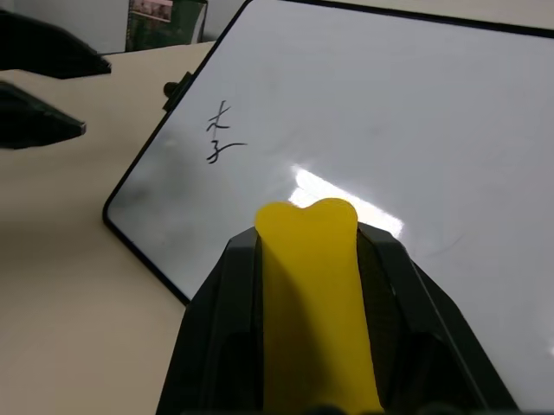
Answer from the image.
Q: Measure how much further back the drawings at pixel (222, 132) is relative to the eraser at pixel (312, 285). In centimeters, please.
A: approximately 12.8 cm
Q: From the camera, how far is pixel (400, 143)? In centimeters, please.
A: approximately 16.5 cm
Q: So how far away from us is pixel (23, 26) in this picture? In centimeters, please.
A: approximately 18.7 cm
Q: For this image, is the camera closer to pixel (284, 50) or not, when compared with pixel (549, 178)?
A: no
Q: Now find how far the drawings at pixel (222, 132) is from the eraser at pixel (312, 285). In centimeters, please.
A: approximately 15.1 cm
